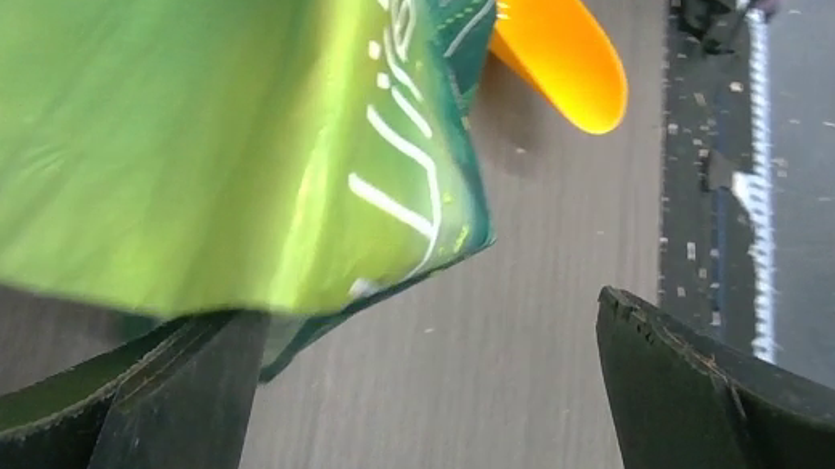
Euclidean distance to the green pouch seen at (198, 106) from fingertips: 67 mm
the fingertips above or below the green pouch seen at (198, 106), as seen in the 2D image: below
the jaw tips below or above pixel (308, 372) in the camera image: above
